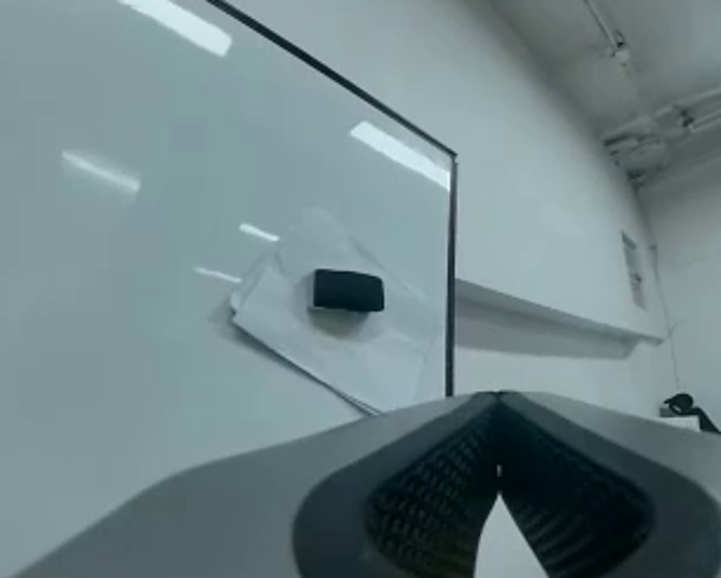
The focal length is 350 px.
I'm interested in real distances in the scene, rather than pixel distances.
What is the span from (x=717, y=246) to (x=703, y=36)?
1.952 meters

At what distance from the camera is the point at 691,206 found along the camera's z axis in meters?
2.359

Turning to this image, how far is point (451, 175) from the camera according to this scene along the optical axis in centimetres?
77.3

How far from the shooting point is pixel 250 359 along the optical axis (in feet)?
1.572

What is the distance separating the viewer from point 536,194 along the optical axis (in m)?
1.416

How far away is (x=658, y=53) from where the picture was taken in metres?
1.623

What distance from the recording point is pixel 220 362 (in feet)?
1.506

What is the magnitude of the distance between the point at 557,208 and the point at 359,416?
4.859 feet

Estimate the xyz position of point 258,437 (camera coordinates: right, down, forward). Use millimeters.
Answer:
(-133, 183, 464)

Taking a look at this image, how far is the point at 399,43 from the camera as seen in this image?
106.4 centimetres

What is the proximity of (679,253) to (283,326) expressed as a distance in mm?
3610

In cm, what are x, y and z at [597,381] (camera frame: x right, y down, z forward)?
(127.0, 57.8, 169.1)

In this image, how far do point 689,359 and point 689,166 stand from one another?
2055mm

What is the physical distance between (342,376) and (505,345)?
970 mm

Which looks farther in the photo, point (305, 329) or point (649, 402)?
point (649, 402)

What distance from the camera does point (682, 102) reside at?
6.070ft

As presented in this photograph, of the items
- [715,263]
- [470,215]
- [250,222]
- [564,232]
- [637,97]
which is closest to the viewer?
[250,222]

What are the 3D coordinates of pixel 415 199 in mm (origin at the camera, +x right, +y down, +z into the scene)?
(104, -177, 694)

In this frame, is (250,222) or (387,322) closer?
(250,222)

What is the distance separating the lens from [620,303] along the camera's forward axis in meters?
1.800

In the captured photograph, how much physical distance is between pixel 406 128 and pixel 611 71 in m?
2.277

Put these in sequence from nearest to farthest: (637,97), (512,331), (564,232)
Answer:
(512,331) → (564,232) → (637,97)

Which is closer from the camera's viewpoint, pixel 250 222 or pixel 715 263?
pixel 250 222
